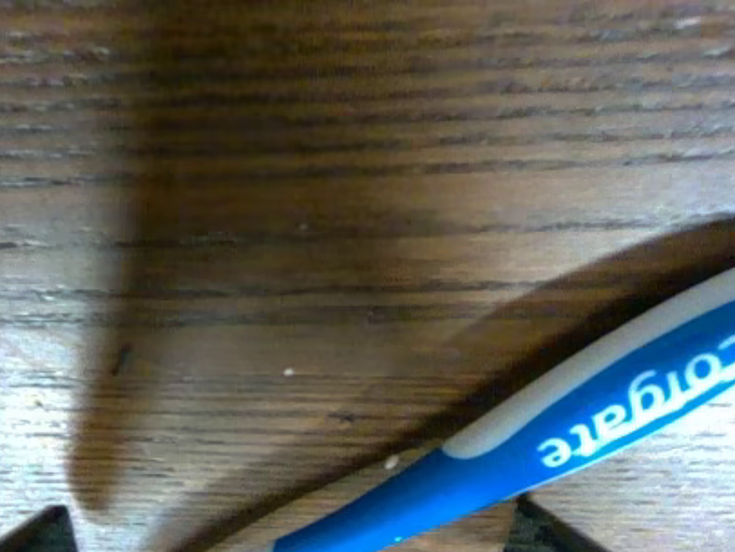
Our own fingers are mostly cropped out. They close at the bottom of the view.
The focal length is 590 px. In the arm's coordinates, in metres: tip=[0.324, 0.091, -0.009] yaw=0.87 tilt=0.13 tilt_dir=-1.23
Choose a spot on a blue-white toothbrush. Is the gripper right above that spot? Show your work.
Blue-white toothbrush: pixel (696, 344)
Where the gripper would land: (290, 534)
Offset right in the image ≈ 0.045 m
Offset up in the image ≈ 0.044 m
Image right, in the arm's axes = (cos(yaw), sin(yaw)) = (cos(0.87), sin(0.87)) = (0.645, 0.764)
Image up, in the arm's axes = (-sin(yaw), cos(yaw)) = (-0.764, 0.645)
Move = offset right × image right + offset up × image up = 0.045 × (0.645, 0.764) + 0.044 × (-0.764, 0.645) = (-0.005, 0.063) m
Goal = tip + move = (0.324, 0.091) + (-0.005, 0.063) = (0.319, 0.154) m
Distance to move = √((-0.005)² + 0.063²) = 0.063 m
Lined up (within 0.02 m)? 0.063 ≥ 0.02, so no
